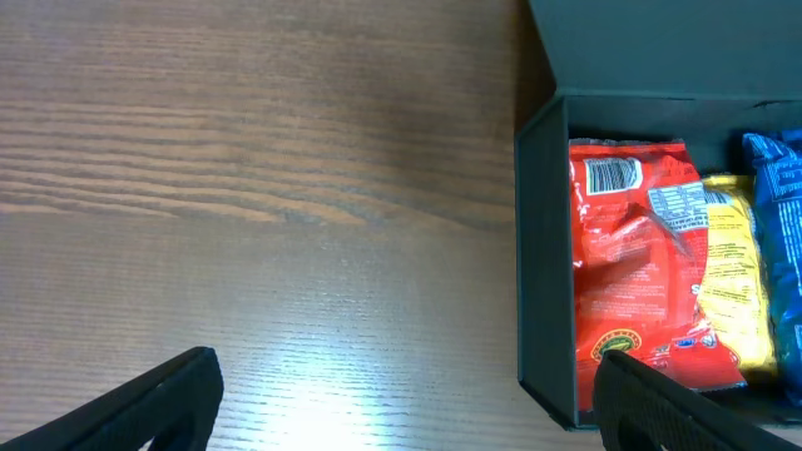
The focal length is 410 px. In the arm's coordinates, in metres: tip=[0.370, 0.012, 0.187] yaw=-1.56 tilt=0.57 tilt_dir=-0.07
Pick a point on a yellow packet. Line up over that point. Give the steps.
Yellow packet: at (733, 296)
Where the gripper would land: (388, 305)
Error right in the image ≈ 0.215 m
Error up in the image ≈ 0.010 m
Image right, in the arm's axes = (cos(yaw), sin(yaw)) = (cos(-1.56), sin(-1.56)) = (0.011, -1.000)
Image up, in the arm's axes = (-sin(yaw), cos(yaw)) = (1.000, 0.011)
Move = error right * image right + error up * image up = 0.215 * (0.011, -1.000) + 0.010 * (1.000, 0.011) = (0.012, -0.215) m
Target = tip + move = (0.370, 0.012) + (0.012, -0.215) = (0.382, -0.203) m
Length of the move = sqrt(0.012^2 + (-0.215)^2) = 0.215 m
Lined up before moving (within 0.02 m)? 0.215 >= 0.02, so no
